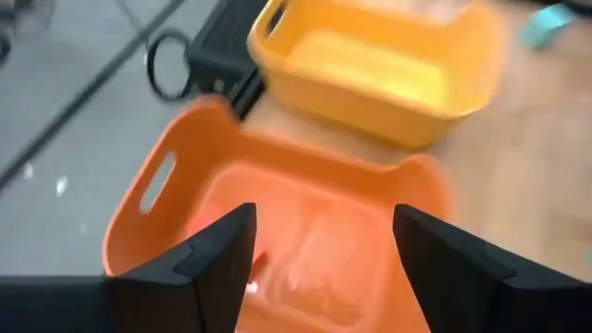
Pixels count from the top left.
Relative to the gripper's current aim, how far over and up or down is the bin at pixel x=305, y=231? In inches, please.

0.2 in to the left; 3.4 in down

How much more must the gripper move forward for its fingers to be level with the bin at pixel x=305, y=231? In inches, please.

~5.2 in

